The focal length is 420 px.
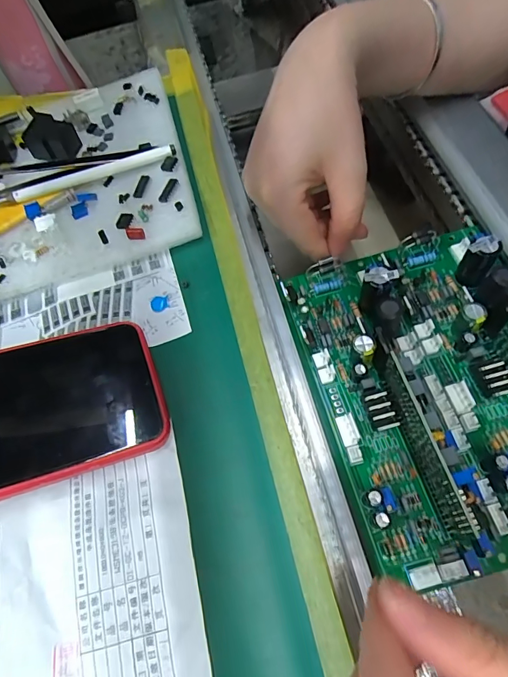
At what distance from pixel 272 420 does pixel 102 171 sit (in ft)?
0.69

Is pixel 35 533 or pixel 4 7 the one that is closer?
pixel 35 533

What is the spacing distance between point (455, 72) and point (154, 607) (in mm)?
356

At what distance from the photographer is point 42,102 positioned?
1.126 ft

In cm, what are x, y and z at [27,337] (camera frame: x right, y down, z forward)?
(-14.3, -0.1, 26.6)

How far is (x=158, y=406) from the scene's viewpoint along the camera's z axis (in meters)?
0.22

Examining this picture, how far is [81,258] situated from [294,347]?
0.14m

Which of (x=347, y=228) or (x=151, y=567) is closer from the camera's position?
(x=151, y=567)

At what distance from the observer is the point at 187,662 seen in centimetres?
17.7

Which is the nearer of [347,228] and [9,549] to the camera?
[9,549]

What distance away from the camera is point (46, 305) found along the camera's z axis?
0.27m

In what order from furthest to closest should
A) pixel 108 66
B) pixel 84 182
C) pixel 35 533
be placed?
pixel 108 66 > pixel 84 182 > pixel 35 533

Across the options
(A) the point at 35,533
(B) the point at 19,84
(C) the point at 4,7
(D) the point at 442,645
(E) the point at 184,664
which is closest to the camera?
(D) the point at 442,645

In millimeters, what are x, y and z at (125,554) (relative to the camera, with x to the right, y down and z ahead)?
(-60, 101, 198)

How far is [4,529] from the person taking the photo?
0.20m

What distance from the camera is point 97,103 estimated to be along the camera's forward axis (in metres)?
0.34

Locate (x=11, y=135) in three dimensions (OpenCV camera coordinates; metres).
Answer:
(-0.191, -0.160, 0.331)

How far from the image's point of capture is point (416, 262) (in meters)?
0.26

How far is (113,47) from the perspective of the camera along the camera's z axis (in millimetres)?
564

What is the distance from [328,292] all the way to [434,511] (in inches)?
5.16

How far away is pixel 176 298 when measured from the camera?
0.857ft

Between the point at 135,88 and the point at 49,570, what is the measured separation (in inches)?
13.37

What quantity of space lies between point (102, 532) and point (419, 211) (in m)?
0.39
